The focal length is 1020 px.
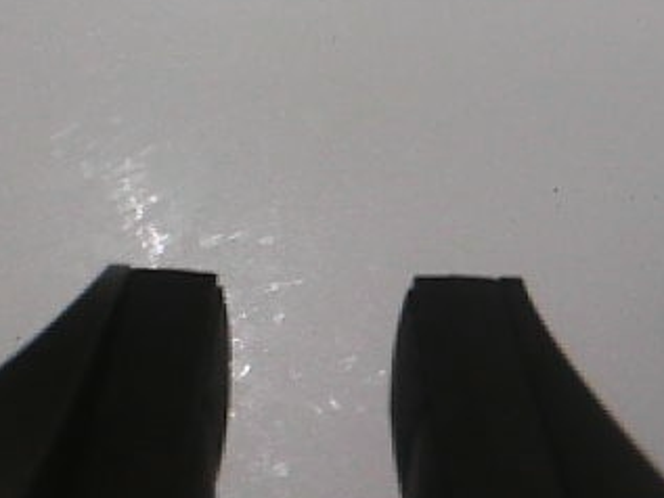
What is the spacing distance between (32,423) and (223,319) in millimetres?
33

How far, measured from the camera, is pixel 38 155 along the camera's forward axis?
47.4 centimetres

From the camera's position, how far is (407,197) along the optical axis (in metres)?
0.458

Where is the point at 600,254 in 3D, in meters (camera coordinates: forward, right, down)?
(0.440, 0.113, 0.002)

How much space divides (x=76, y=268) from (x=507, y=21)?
0.816 ft

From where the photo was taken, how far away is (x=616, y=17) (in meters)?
0.522

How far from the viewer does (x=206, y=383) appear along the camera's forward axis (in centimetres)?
10.0

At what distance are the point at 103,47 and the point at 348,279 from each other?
186 mm

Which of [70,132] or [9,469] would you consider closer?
[9,469]

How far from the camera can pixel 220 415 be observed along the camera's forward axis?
0.111 m

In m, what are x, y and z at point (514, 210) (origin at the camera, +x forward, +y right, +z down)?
(0.454, 0.080, -0.017)

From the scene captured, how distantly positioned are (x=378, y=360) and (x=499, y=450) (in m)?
0.323

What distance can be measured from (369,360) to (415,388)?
0.311 meters

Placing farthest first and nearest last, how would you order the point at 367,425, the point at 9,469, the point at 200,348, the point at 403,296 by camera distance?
1. the point at 403,296
2. the point at 367,425
3. the point at 200,348
4. the point at 9,469

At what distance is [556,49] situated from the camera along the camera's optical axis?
20.06 inches

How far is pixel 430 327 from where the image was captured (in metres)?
0.108

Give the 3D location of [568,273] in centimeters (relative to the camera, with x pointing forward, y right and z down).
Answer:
(43.5, 9.8, 1.0)

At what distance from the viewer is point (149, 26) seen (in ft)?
1.714

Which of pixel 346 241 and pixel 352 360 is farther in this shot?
pixel 346 241

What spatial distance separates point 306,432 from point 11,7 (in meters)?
0.286

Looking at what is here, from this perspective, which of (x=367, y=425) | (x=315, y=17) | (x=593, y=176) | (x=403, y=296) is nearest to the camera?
(x=367, y=425)

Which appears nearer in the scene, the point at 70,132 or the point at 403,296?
the point at 403,296

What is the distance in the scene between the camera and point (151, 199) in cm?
45.9
